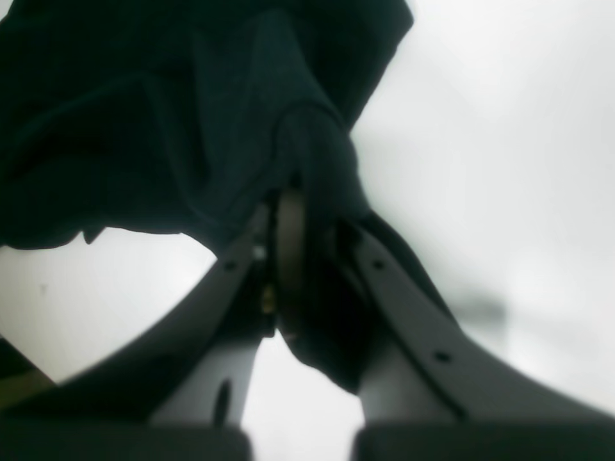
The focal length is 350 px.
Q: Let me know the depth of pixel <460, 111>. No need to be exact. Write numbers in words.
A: Seventeen centimetres.
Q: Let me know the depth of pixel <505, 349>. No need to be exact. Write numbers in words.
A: Fifteen centimetres.
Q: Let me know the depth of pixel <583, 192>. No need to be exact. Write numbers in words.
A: Fourteen centimetres.
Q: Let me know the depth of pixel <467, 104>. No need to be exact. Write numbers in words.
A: Sixteen centimetres.
